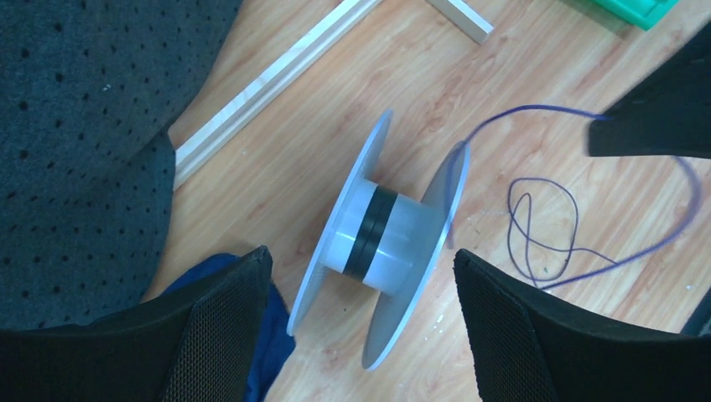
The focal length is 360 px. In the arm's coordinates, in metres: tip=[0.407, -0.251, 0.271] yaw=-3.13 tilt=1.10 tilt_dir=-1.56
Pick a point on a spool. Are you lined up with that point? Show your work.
Spool: pixel (381, 242)
Going straight down, the gripper lands at: (359, 266)
Gap right in the image ~ 0.016 m
Gap up in the image ~ 0.018 m
Image right, in the arm's axes = (cos(yaw), sin(yaw)) = (cos(-3.13), sin(-3.13)) = (-1.000, -0.012)
Image up, in the arm's axes = (-sin(yaw), cos(yaw)) = (0.012, -1.000)
Move = gap right * image right + gap up * image up = 0.016 * (-1.000, -0.012) + 0.018 * (0.012, -1.000) = (-0.016, -0.018) m
Goal = tip + move = (0.407, -0.251) + (-0.016, -0.018) = (0.391, -0.269) m
Length of the move = sqrt((-0.016)**2 + (-0.018)**2) = 0.024 m
Lined up (within 0.02 m)? 0.024 >= 0.02, so no
